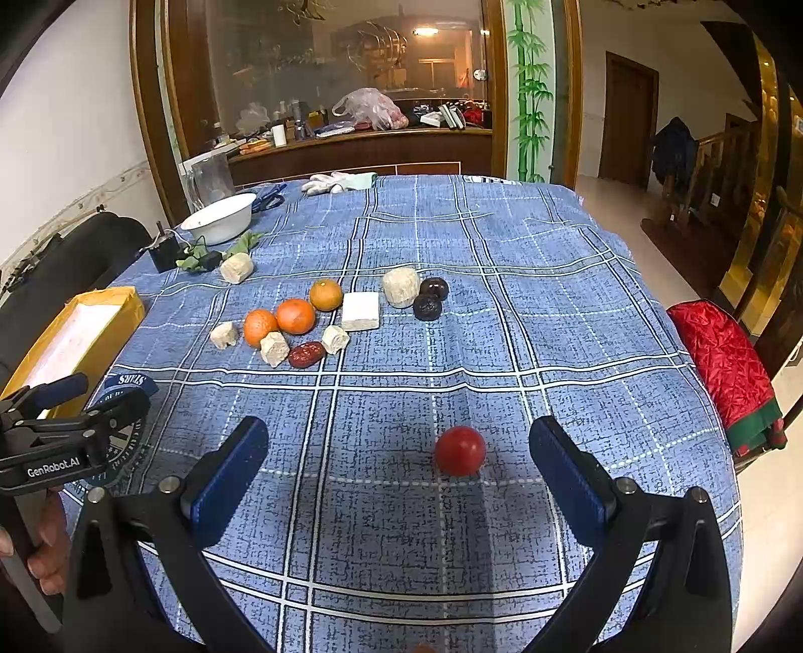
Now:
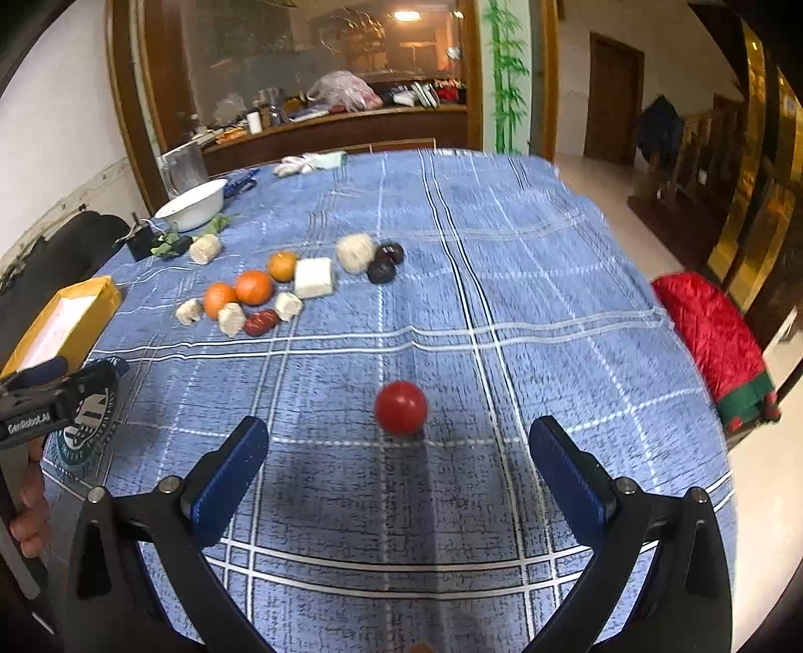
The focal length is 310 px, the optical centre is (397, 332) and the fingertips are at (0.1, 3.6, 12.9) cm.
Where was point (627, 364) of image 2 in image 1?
[656, 406]
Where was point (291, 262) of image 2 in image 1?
[334, 292]
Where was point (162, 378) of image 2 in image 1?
[197, 405]
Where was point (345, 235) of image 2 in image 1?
[387, 267]
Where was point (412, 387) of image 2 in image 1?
[472, 431]
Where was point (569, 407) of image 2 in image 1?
[606, 447]
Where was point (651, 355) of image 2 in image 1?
[677, 397]
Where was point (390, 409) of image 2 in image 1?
[451, 453]
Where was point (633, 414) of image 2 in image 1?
[661, 453]
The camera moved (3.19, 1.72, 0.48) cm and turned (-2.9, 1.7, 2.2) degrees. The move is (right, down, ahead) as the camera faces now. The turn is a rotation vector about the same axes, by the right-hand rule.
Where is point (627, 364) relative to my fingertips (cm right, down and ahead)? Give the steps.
Match in image 1: (656, 406)
Lens distortion: too large to triangulate
Depth ≈ 17.0 cm
Right of the camera ≈ 15.9 cm
Down from the camera ≈ 2.2 cm
From the fingertips = (right, down, depth) − fingertips = (15.9, 2.2, 17.0) − (0.1, 3.6, 12.9) = (15.8, -1.4, 4.1) cm
Is that point where the fingertips would close? no
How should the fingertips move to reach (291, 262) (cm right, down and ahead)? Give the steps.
Match in image 1: (334, 292)
Lens distortion: too large to triangulate
Depth ≈ 28.0 cm
Right of the camera ≈ -10.1 cm
Down from the camera ≈ -6.6 cm
From the fingertips = (right, down, depth) − fingertips = (-10.1, -6.6, 28.0) − (0.1, 3.6, 12.9) = (-10.2, -10.2, 15.1) cm
Is that point where the fingertips would close? no
